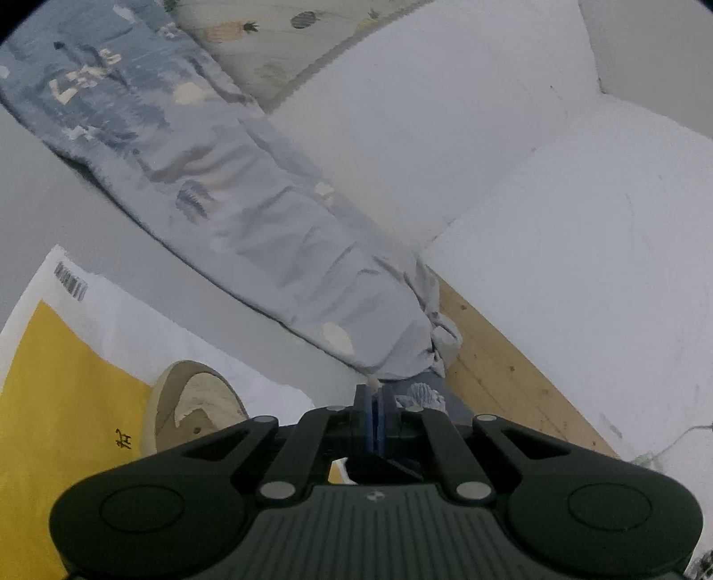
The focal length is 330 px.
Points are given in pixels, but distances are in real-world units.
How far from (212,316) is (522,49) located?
192.4 centimetres

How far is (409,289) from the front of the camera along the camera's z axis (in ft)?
4.029

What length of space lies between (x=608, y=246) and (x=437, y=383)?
1.024 meters

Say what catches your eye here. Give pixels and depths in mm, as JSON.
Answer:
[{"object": "white wall panel", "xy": [579, 250], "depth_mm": 1283}, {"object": "tan shoe", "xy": [192, 411], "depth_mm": 169}, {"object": "wooden strip", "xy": [504, 370], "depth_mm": 1160}]

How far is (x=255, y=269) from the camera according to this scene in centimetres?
64.7

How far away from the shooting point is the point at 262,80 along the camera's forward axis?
2.923ft

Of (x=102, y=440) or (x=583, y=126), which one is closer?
(x=102, y=440)

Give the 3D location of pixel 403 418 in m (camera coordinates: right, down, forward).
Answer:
(0.010, 0.035, 0.108)

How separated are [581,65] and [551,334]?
1.876m

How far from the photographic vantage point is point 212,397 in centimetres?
21.1

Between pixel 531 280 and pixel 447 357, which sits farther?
pixel 531 280

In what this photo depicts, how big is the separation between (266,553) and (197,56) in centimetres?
109.1

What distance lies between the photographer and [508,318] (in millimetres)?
1312

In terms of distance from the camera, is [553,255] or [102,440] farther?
[553,255]

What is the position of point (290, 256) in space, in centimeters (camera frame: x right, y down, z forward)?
(-19.7, -13.1, 76.2)

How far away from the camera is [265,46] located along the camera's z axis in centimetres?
81.9

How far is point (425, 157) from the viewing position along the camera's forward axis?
1.423m

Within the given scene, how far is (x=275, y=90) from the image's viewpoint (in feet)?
3.086
